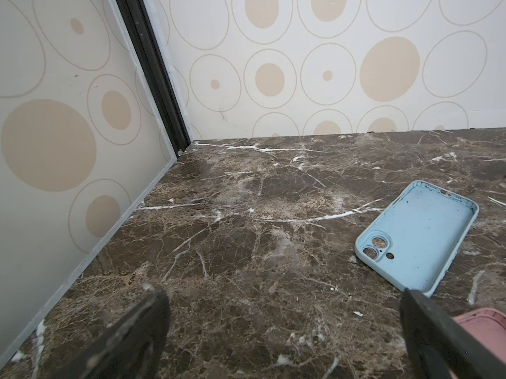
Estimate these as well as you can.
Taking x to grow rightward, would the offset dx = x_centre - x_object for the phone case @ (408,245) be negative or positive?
negative
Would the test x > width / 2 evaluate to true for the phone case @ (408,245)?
yes
